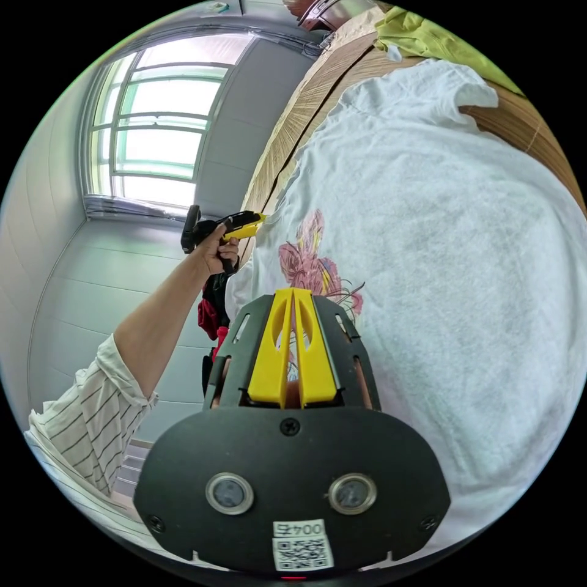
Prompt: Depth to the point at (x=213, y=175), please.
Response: 2.06 m.

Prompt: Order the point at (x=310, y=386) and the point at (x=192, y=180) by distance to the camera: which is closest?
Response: The point at (x=310, y=386) is closer.

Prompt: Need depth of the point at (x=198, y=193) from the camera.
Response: Maybe 2.28 m.

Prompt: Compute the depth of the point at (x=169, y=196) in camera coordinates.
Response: Estimated at 2.09 m.

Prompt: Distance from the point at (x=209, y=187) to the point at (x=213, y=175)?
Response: Best guess: 0.24 m.

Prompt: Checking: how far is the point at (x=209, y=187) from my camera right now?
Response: 2.23 m from the camera.

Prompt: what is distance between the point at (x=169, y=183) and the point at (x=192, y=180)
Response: Best guess: 0.40 m.

